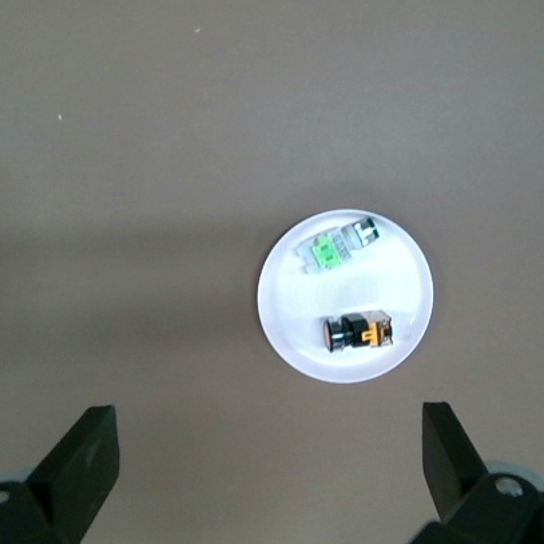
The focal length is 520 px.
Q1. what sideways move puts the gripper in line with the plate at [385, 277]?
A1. right 10.2 cm

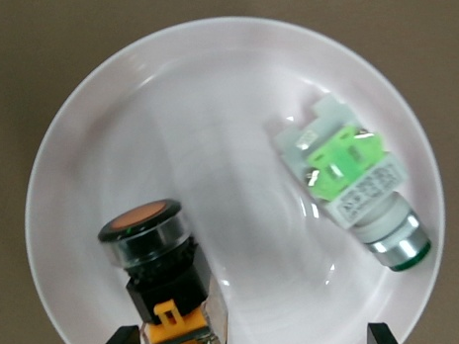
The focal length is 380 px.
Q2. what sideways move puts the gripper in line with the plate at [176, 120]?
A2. left 3.6 cm

